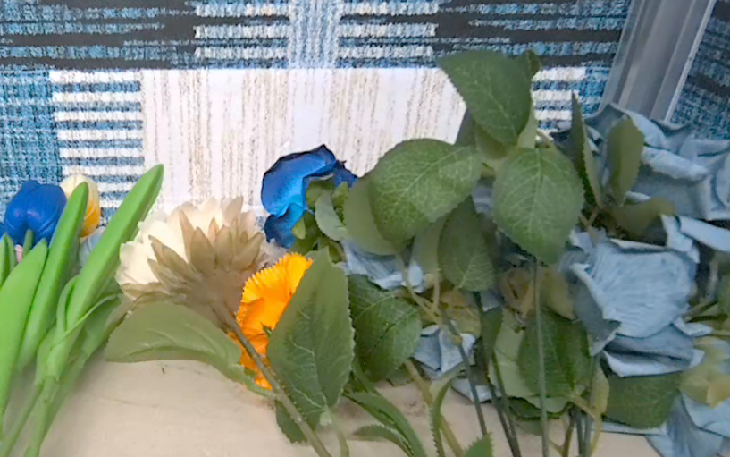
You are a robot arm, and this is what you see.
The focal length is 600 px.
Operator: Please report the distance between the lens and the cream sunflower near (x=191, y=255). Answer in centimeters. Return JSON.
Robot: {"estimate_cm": 29.3}
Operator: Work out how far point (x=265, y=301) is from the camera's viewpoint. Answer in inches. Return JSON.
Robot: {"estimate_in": 12.2}
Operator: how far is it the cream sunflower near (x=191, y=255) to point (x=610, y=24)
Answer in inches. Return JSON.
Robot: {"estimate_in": 13.9}
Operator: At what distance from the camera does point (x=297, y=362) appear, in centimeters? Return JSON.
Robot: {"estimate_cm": 27.2}
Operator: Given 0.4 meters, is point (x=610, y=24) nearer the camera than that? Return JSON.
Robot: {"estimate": false}
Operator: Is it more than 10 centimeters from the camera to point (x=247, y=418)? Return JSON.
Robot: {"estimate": true}
